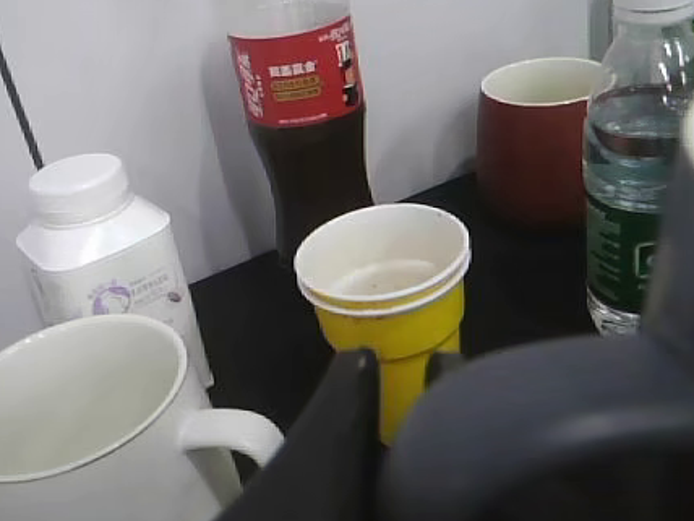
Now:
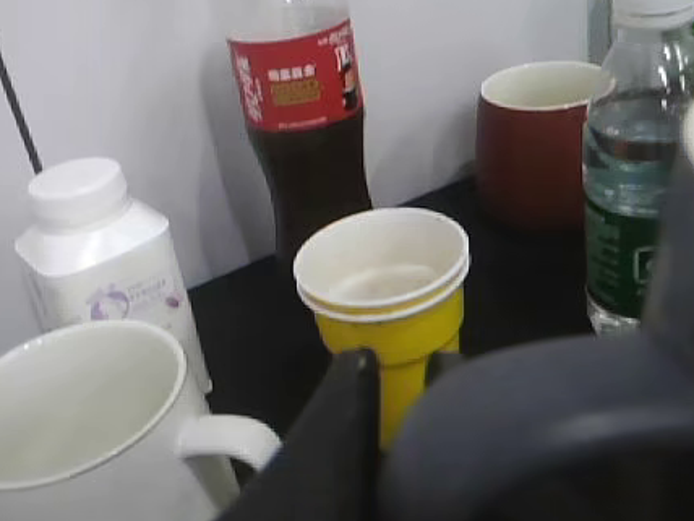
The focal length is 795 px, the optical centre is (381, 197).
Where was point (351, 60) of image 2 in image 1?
[351, 56]
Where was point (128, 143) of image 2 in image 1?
[130, 139]
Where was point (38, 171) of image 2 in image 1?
[39, 166]
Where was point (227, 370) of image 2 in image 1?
[229, 365]
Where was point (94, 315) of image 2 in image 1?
[96, 310]
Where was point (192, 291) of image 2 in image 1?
[193, 286]
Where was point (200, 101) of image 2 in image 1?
[201, 97]
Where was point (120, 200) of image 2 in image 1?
[122, 195]
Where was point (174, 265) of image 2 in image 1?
[175, 260]
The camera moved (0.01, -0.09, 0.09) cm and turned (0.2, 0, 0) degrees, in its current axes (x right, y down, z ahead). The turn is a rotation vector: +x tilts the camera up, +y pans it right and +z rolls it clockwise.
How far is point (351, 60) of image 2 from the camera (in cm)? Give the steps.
Match in image 1: (351, 56)
Lens distortion: small
Corrected for the turn = (351, 56) rotated by (-0.2, 0, 0) degrees = (351, 59)
Disparity in y = 59 - 60 = -1 px, too small to triangulate
Depth by eye ≈ 37.3 cm
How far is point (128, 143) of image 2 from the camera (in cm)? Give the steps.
Match in image 1: (130, 139)
Lens distortion: small
Corrected for the turn = (130, 139) rotated by (-0.2, 0, 0) degrees = (130, 142)
Disparity in x = 130 - 128 = 2 px, too small to triangulate
Depth by eye ≈ 42.2 cm
